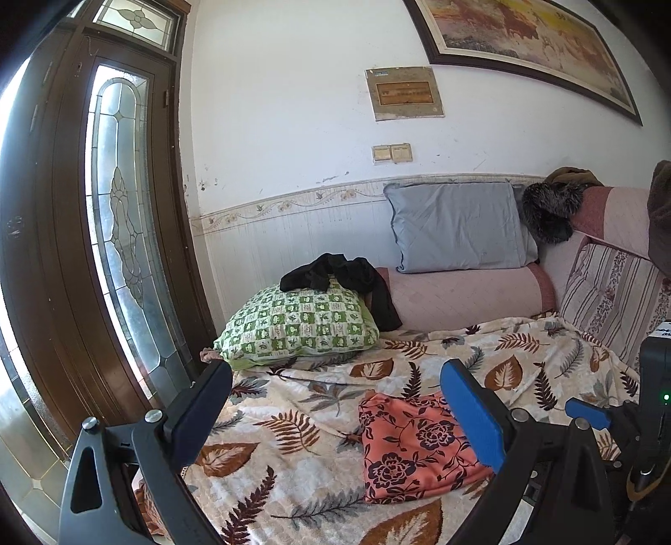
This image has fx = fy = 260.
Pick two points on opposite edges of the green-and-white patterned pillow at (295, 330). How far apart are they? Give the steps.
Actual size ≈ 21.7 cm
Endpoints: (289, 291), (299, 355)
Size in pixels = √((299 − 289)² + (355 − 291)²) = 65 px
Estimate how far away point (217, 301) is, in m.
1.349
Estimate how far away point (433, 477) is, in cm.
31.7
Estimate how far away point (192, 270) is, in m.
1.175
